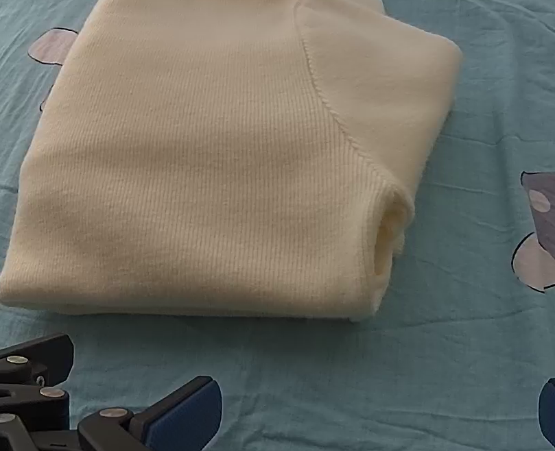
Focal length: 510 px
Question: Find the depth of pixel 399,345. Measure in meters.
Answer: Somewhere near 0.230 meters.

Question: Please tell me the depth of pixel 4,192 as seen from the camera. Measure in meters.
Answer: 0.295 meters, roughly.

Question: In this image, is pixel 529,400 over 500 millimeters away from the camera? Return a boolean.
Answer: false

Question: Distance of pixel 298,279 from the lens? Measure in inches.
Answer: I'd estimate 8.3 inches.

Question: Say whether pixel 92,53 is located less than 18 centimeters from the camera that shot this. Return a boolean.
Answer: false

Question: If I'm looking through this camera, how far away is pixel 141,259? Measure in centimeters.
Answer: Roughly 21.9 centimeters.

